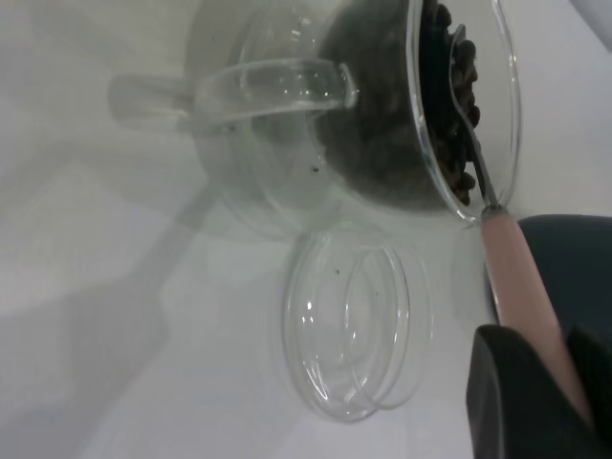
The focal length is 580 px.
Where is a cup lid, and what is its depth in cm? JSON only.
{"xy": [358, 320], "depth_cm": 28.8}
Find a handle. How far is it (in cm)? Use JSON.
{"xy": [149, 102], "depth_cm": 19.6}
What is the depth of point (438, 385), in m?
0.353
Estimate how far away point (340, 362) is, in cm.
27.6
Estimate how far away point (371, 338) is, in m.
0.297
